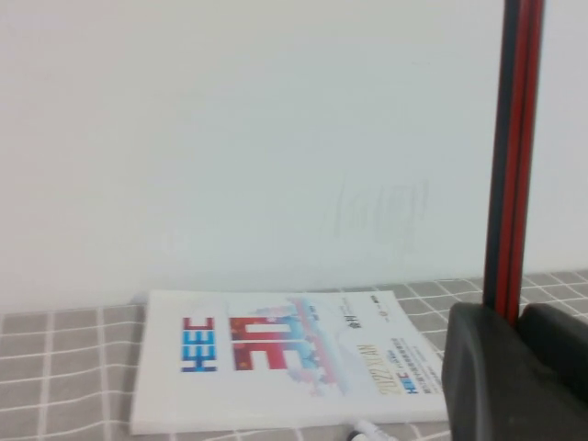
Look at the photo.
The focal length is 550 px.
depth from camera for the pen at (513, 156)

0.10 metres

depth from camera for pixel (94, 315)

0.60 metres

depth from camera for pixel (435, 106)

0.67 metres

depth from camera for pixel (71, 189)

0.58 metres

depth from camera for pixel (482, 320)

0.10 metres

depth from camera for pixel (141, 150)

0.58 metres

